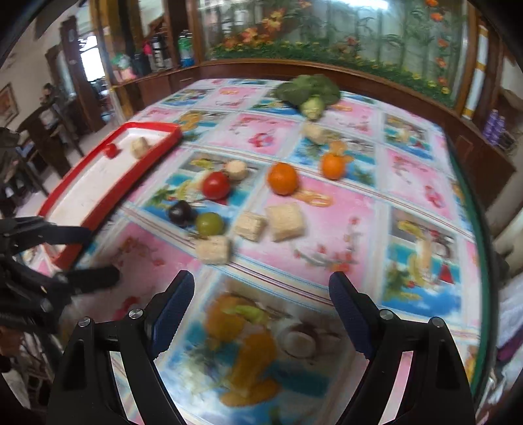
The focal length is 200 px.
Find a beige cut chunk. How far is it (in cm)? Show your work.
Position in the image: (286, 220)
Edges: (268, 225), (303, 216)
Size in pixels = sqrt((303 - 268)**2 + (225 - 216)**2) = 36 px
Real size ~ 3.1 cm
Depth = focal length * real size / size in pixels = 200 * 3.1 / 36 = 17.2 cm
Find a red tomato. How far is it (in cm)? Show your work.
Position in the image: (216, 186)
Edges: (205, 197), (226, 176)
Size in pixels = sqrt((226 - 205)**2 + (197 - 176)**2) = 30 px
Real size ~ 3.2 cm
Depth = focal length * real size / size in pixels = 200 * 3.2 / 30 = 21.3 cm
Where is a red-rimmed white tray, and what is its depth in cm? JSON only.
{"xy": [91, 189], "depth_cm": 25.4}
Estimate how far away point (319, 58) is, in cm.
85.6
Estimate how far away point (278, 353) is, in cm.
12.7
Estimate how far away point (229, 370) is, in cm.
11.9
